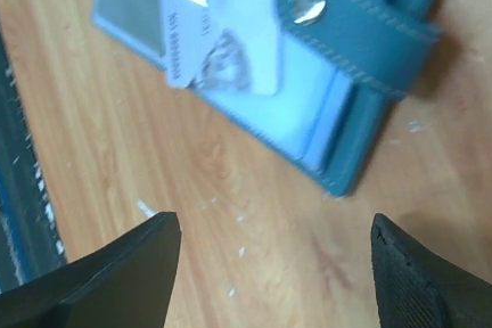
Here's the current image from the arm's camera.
State the distance between the gripper fingertips and the card holder at column 358, row 116. Answer in millimeters. Roughly is fine.
Answer:
42
